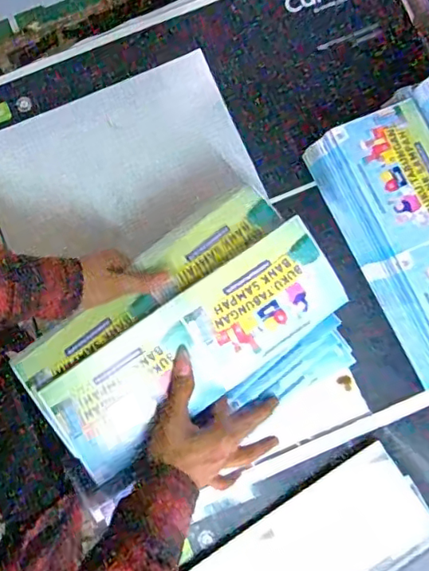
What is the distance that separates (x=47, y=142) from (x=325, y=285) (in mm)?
381

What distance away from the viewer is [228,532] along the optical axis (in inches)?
25.82

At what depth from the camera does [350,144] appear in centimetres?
62.6

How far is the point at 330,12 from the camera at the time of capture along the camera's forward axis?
712 millimetres

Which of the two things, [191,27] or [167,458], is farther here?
[191,27]

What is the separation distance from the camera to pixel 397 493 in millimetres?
679

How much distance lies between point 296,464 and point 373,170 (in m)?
0.346

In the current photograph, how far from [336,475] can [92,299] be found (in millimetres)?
346

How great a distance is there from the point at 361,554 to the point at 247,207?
0.408 m

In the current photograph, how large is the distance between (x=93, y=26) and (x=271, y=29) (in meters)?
0.240

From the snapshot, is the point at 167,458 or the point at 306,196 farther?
the point at 306,196

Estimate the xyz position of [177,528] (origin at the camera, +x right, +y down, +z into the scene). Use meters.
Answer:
(-0.035, 0.198, 0.480)

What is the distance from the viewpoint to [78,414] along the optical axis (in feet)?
1.696

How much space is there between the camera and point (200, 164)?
0.684 metres

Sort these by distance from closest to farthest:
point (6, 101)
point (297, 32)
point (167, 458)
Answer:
point (167, 458) → point (6, 101) → point (297, 32)

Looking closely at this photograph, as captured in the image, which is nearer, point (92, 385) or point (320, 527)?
point (92, 385)

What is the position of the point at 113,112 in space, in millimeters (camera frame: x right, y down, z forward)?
(-131, -226, 663)

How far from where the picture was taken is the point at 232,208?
565 millimetres

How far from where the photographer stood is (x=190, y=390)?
53.3cm

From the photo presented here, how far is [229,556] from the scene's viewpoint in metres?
0.653

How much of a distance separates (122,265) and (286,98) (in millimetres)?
351

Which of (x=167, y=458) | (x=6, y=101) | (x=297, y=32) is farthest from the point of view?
(x=297, y=32)

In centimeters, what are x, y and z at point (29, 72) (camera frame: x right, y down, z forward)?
(-23.7, -27.6, 63.3)
